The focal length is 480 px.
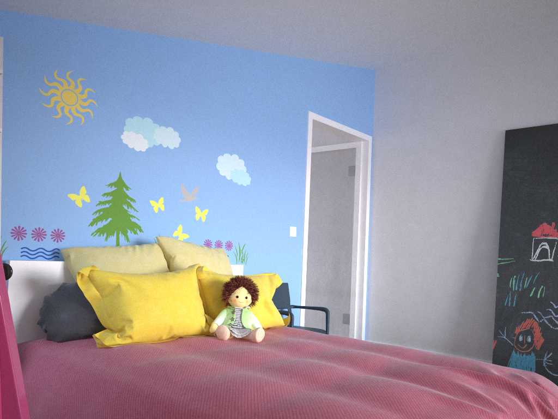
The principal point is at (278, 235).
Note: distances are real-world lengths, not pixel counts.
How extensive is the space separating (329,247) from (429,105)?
1.70 metres

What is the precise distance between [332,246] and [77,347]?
328cm

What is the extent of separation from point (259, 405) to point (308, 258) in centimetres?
382

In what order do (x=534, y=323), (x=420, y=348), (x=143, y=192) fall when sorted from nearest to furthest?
(x=143, y=192), (x=534, y=323), (x=420, y=348)

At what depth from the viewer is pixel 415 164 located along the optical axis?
181 inches

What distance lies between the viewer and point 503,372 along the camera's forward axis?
197cm

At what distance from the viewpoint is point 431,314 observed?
14.4ft

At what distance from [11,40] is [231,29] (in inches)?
50.1

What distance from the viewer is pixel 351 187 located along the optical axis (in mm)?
4925

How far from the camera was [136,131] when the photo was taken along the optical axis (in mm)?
2894

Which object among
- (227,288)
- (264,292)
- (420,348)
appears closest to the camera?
(227,288)

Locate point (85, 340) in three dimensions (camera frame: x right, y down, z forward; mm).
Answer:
(-877, 473, 2184)

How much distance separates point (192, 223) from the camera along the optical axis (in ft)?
10.5

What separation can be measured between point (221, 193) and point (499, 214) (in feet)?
7.74

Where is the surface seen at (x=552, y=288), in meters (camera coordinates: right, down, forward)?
(2.05, 0.40, 3.62)

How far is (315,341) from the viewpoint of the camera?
2428 millimetres

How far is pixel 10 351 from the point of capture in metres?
0.73

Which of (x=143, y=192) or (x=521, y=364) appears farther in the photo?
(x=521, y=364)

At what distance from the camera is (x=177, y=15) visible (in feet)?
8.84

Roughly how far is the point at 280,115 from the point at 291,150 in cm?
29

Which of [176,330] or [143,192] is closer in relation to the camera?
[176,330]

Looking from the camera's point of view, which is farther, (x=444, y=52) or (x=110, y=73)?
(x=444, y=52)

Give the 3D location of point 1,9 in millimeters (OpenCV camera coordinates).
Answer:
(-1343, -1097, 2339)
